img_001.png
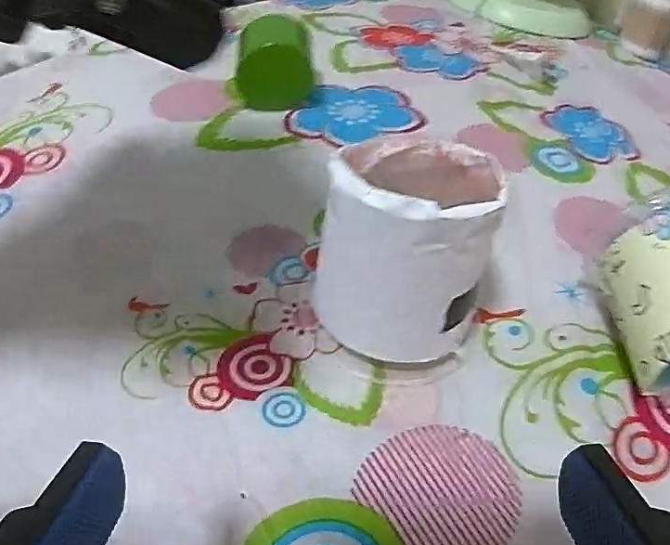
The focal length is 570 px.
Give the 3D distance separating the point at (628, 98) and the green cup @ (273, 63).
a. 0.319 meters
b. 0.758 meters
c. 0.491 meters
a
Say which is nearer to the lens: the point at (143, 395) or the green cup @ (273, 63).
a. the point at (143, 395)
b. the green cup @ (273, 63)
a
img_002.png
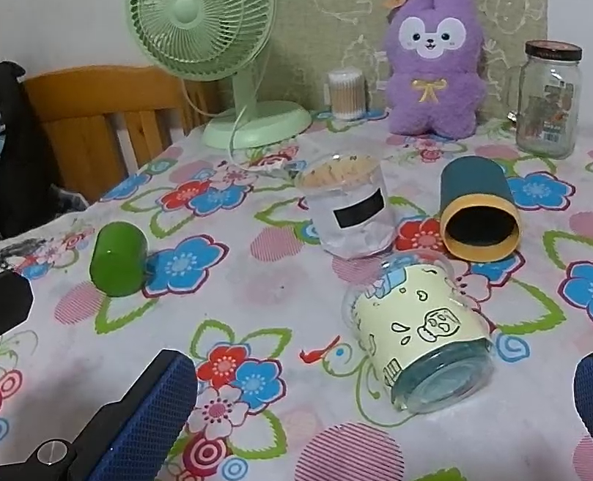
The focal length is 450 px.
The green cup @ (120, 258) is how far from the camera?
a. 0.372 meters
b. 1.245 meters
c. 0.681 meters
a
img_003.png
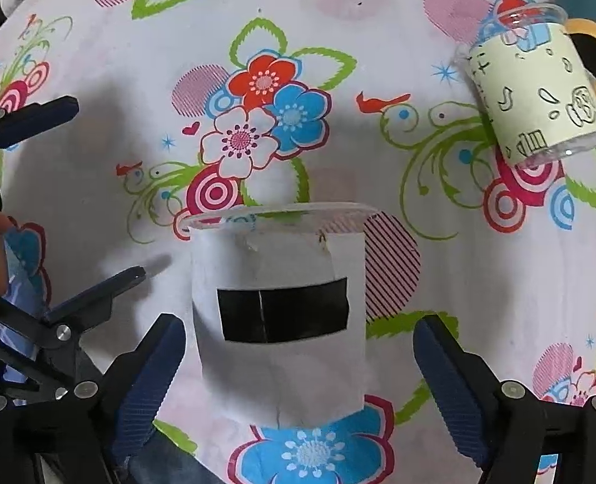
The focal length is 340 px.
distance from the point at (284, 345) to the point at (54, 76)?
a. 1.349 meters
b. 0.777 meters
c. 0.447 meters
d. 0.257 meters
d
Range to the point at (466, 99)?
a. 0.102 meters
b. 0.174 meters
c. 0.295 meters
b
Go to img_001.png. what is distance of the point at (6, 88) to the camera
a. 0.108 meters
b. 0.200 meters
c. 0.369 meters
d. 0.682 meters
c
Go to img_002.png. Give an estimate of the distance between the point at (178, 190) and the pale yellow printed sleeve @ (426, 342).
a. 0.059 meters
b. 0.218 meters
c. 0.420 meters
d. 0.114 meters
c
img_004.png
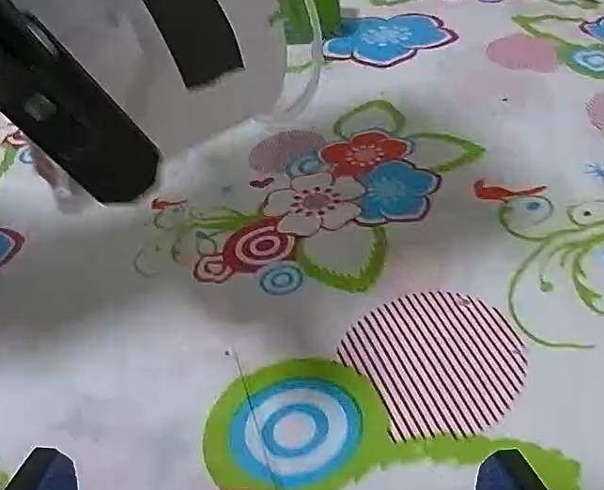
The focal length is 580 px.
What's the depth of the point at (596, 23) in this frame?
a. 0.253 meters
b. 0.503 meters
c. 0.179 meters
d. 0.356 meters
d
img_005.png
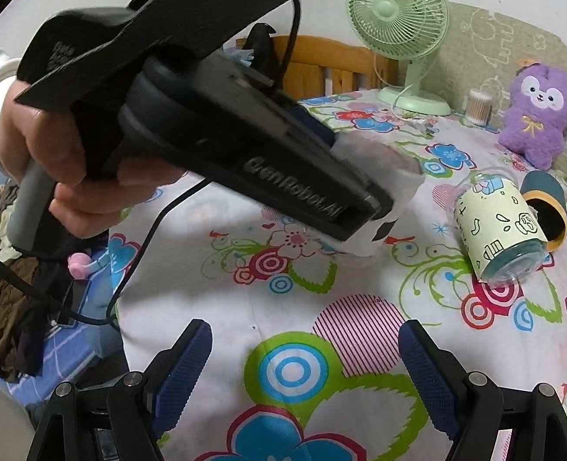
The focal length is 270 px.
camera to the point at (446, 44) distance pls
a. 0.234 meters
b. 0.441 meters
b
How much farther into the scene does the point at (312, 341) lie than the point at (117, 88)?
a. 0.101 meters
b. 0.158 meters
a
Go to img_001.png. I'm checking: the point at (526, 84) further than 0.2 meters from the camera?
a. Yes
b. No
a
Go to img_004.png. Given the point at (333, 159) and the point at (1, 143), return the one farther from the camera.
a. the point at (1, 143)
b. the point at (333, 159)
a
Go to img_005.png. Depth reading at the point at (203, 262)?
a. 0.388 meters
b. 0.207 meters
b
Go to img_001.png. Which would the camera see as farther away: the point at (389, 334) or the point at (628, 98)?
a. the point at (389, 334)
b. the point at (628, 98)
b
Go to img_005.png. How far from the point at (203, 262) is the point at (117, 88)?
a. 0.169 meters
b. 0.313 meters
a
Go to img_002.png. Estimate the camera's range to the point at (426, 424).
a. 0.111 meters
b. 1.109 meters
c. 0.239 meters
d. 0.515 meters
c
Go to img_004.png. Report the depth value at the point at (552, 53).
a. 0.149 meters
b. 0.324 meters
b
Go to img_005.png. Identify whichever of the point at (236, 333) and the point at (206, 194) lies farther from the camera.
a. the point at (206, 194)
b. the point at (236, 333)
a
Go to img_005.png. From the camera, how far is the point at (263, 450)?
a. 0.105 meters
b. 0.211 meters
a
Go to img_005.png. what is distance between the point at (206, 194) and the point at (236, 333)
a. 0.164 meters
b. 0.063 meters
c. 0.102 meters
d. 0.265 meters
a
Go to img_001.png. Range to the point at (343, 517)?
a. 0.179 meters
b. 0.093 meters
a
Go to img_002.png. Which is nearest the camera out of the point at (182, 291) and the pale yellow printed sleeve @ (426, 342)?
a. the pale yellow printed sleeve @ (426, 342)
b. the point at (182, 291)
a
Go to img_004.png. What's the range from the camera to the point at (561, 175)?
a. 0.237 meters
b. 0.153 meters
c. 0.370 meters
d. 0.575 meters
a
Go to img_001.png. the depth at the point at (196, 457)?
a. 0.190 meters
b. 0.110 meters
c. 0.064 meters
a
